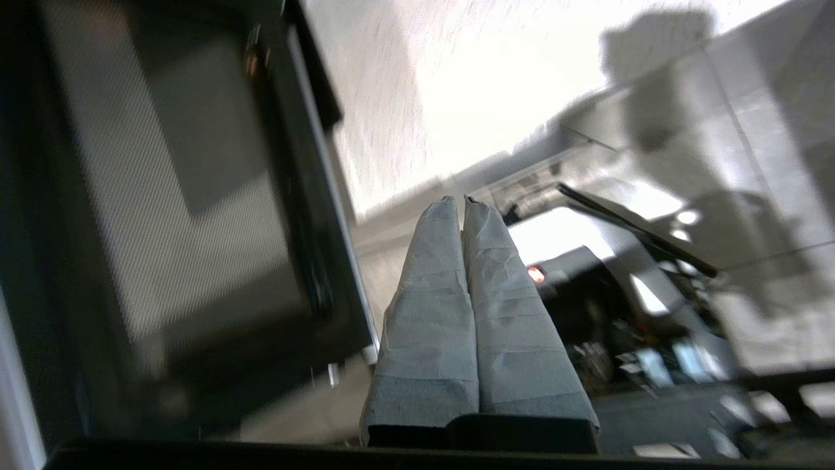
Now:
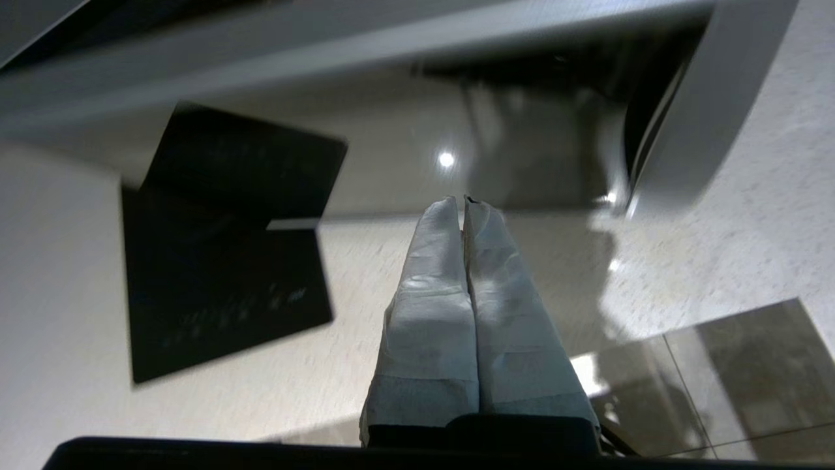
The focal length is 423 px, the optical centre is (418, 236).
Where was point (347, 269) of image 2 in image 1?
[343, 67]
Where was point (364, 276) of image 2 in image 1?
[360, 70]
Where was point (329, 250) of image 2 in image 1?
[323, 52]
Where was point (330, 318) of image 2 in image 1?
[335, 123]
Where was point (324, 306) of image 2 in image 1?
[328, 111]
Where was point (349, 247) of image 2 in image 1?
[341, 43]
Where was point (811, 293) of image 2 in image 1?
out of view
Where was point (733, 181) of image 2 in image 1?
out of view
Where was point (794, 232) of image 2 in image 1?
out of view
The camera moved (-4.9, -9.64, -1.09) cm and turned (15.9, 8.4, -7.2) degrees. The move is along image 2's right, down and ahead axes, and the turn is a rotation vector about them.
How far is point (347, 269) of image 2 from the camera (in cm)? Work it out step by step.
Match in image 1: (343, 67)
Lens distortion: small
With the camera's turn undone = (343, 67) rotated by (-15.9, -8.4, 7.2) degrees = (299, 178)
Shift in y = 178 - 269 = -91 px
Pixels from centre = 178 - 236 = -58 px
Depth = (focal length × move down - pixels from centre × move ahead) / shift = (423 × (-9.64) - (-58) × (-1.09)) / (-91) = (-4077.72 - 63.22) / (-91) = -4140.94 / (-91) = 45.5 cm
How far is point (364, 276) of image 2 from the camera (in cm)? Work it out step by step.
Match in image 1: (360, 70)
Lens distortion: small
With the camera's turn undone = (360, 70) rotated by (-15.9, -8.4, 7.2) degrees = (315, 183)
Shift in y = 183 - 276 = -93 px
Pixels from centre = 183 - 236 = -53 px
Depth = (focal length × move down - pixels from centre × move ahead) / shift = (423 × (-9.64) - (-53) × (-1.09)) / (-93) = (-4077.72 - 57.77) / (-93) = -4135.49 / (-93) = 44.5 cm
